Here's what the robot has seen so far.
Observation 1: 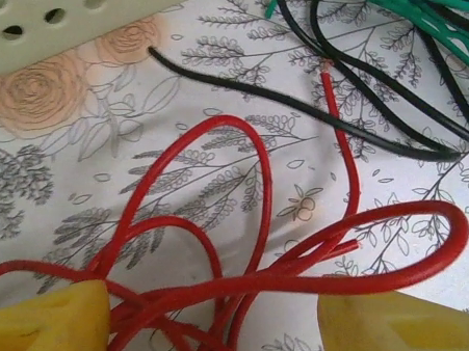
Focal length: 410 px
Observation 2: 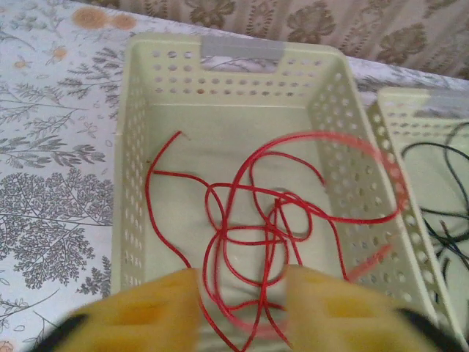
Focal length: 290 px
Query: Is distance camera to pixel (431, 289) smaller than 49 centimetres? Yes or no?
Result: Yes.
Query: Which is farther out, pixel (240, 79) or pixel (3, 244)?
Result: Pixel (240, 79).
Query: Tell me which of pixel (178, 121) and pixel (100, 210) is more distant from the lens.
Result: Pixel (178, 121).
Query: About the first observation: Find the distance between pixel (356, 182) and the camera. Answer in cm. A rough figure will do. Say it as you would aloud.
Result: Fifteen centimetres.
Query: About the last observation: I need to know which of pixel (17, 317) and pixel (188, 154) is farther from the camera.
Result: Pixel (188, 154).
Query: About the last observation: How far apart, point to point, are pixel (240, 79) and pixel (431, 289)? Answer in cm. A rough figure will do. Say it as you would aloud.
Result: Twenty-five centimetres.
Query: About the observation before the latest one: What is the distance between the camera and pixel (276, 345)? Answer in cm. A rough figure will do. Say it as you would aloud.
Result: Thirteen centimetres.
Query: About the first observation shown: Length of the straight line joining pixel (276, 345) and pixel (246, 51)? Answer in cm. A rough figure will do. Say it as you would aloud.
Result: Eleven centimetres.
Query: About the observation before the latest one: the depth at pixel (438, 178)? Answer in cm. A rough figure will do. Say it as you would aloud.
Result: Sixteen centimetres.
